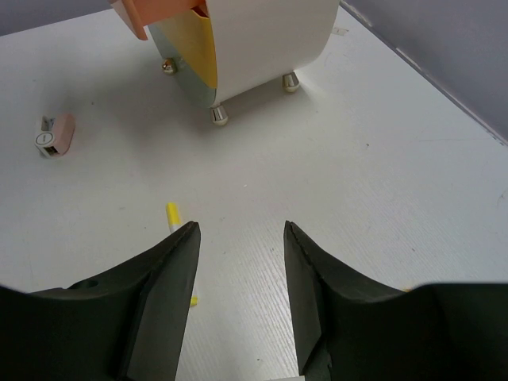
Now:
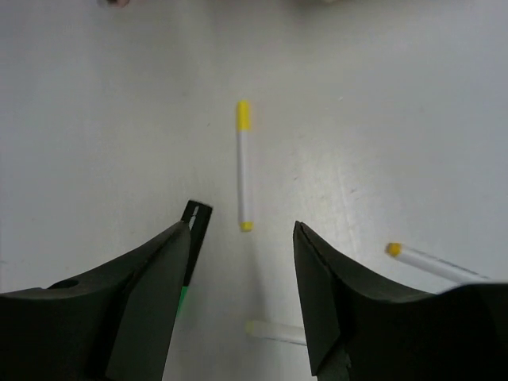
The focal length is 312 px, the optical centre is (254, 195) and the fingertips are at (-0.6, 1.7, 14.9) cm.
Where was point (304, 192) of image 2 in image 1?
[234, 261]
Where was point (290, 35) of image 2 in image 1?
[200, 153]
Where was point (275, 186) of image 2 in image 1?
[209, 263]
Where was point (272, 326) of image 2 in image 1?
out of view
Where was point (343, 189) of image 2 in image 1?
[264, 250]
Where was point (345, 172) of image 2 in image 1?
[263, 237]
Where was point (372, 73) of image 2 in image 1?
[265, 166]
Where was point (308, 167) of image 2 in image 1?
[233, 241]
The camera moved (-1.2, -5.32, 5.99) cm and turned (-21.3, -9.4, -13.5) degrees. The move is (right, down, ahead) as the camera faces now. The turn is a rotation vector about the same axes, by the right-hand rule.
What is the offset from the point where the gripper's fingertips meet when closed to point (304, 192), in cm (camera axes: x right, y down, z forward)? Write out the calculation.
Same point in image 1: (234, 261)
Lens distortion: small
With the camera's turn undone = (234, 261) rotated by (21.3, 9.4, 13.5) degrees = (284, 144)
Disparity in y = 144 − 192 = -48 px
Pixels from centre = 144 − 195 = -51 px
Depth = (focal length × move down − pixels from centre × move ahead) ÷ disparity = (312 × (-5.32) − (-51) × 5.99) ÷ (-48) = (-1659.84 − (-305.49)) ÷ (-48) = -1354.35 ÷ (-48) = 28.2 cm
Right of the camera = (x − centre x) × depth ÷ focal length = (304 − 254) × 28.2 ÷ 312 = 4.5 cm
Down from the camera = (y − centre y) × depth ÷ focal length = (192 − 195) × 28.2 ÷ 312 = -0.3 cm
From the fingertips = (right, down, depth) − fingertips = (4.5, -0.3, 28.2) − (-0.6, 1.7, 14.9) = (5.1, -2.0, 13.3) cm
Between the fingers? no
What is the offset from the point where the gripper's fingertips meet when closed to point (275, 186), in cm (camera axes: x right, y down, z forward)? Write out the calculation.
Same point in image 1: (209, 263)
Lens distortion: small
With the camera's turn undone = (209, 263) rotated by (21.3, 9.4, 13.5) degrees = (260, 140)
Disparity in y = 140 − 186 = -46 px
Pixels from centre = 140 − 195 = -55 px
Depth = (focal length × move down − pixels from centre × move ahead) ÷ disparity = (312 × (-5.32) − (-55) × 5.99) ÷ (-46) = (-1659.84 − (-329.45)) ÷ (-46) = -1330.39 ÷ (-46) = 28.9 cm
Right of the camera = (x − centre x) × depth ÷ focal length = (275 − 254) × 28.9 ÷ 312 = 1.9 cm
Down from the camera = (y − centre y) × depth ÷ focal length = (186 − 195) × 28.9 ÷ 312 = -0.8 cm
From the fingertips = (right, down, depth) − fingertips = (1.9, -0.8, 28.9) − (-0.6, 1.7, 14.9) = (2.5, -2.5, 14.0) cm
Between the fingers? no
